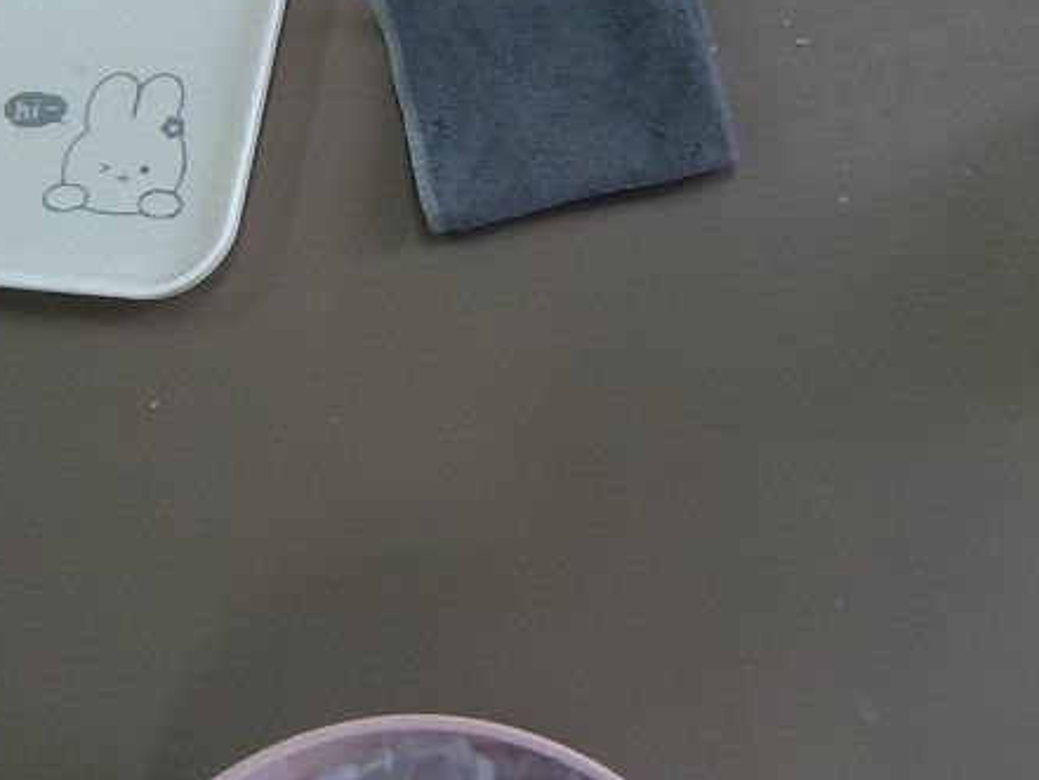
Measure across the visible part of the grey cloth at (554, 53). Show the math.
Actual size ≈ 12.5 cm
Edges: (397, 91), (704, 18)
Size in the image = √((704 - 397)² + (91 - 18)²) = 316 px
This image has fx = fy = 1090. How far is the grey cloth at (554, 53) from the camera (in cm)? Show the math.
Depth = focal length × actual size / size in the image = 1090 × 12.5 / 316 = 43.1 cm
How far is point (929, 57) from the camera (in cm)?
42.2
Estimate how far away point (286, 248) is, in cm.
42.8
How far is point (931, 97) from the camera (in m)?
0.417
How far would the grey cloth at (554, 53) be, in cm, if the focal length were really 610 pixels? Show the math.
Depth = focal length × actual size / size in the image = 610 × 12.5 / 316 = 24.1 cm
